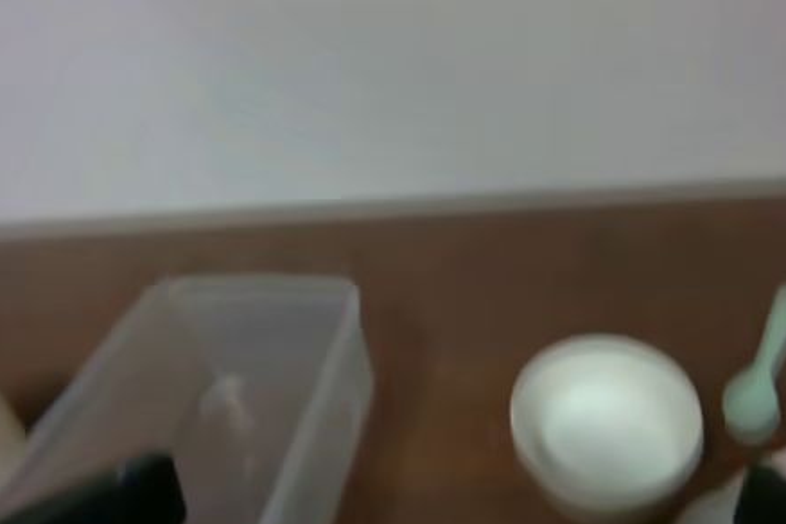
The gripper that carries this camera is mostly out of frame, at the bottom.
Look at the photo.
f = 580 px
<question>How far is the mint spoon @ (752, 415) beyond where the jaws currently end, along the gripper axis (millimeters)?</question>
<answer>252 millimeters</answer>
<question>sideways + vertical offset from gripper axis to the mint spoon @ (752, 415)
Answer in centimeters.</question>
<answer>Right by 20.3 centimeters; down by 16.9 centimeters</answer>
